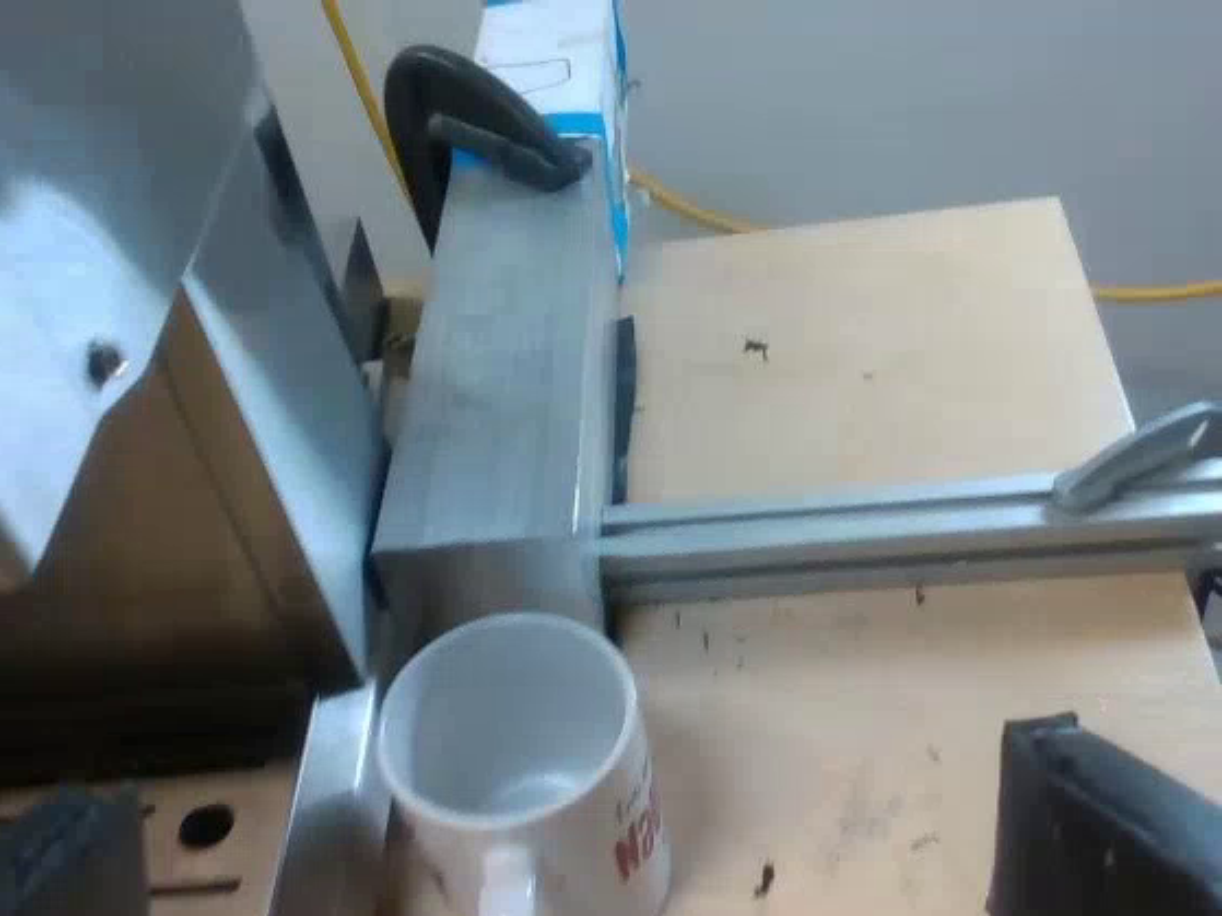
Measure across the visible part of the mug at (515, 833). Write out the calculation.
True size ~ 7.4 cm
Edge pixels: (432, 871), (652, 773)
Size in pixels = sqrt((652 - 432)**2 + (871 - 773)**2) = 241 px
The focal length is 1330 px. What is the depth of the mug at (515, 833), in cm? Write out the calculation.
Depth = focal length * true size / size in pixels = 1330 * 7.4 / 241 = 40.8 cm
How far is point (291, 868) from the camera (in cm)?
42.7
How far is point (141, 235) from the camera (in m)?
0.337
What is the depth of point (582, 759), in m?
0.459
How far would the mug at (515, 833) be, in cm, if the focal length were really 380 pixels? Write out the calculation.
Depth = focal length * true size / size in pixels = 380 * 7.4 / 241 = 11.7 cm
